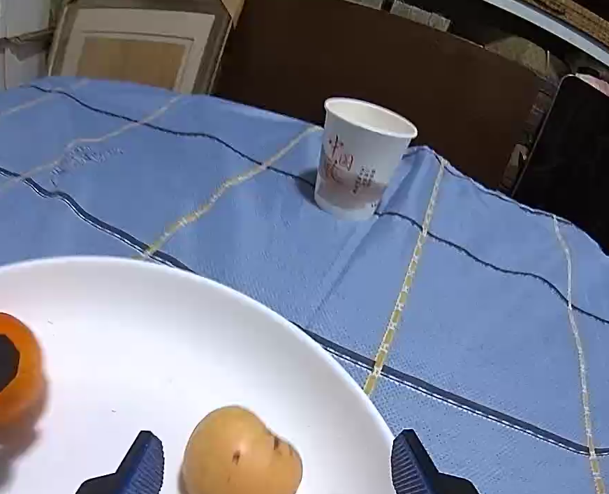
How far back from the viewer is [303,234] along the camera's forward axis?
31.8 cm

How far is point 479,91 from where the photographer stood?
1.02m

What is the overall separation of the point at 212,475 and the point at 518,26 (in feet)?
4.17

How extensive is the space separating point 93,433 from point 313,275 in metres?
0.17

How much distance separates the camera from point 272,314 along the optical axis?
0.619ft

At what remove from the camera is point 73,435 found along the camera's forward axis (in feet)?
0.48

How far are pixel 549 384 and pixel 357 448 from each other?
178mm

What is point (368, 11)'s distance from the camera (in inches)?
40.16

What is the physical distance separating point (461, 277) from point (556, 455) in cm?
15.7

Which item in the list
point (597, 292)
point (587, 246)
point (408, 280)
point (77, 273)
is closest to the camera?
point (77, 273)

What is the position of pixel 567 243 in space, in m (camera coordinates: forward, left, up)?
(0.422, -0.296, 0.017)

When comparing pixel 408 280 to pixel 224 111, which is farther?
pixel 224 111

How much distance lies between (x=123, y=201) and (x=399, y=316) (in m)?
0.21

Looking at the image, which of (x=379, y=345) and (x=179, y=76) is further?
(x=179, y=76)

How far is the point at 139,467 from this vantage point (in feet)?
0.29

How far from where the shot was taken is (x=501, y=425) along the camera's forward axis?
21.3 cm

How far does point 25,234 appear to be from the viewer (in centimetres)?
24.5

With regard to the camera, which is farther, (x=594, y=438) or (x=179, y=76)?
(x=179, y=76)

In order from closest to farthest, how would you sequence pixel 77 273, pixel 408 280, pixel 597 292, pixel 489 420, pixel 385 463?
pixel 385 463 < pixel 77 273 < pixel 489 420 < pixel 408 280 < pixel 597 292

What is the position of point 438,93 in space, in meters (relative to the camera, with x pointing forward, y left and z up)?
(1.053, -0.350, 0.417)

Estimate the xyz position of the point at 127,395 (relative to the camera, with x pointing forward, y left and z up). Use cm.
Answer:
(16.7, 7.7, -6.2)

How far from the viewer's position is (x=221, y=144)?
40.8 cm

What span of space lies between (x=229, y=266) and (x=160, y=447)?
0.555 feet
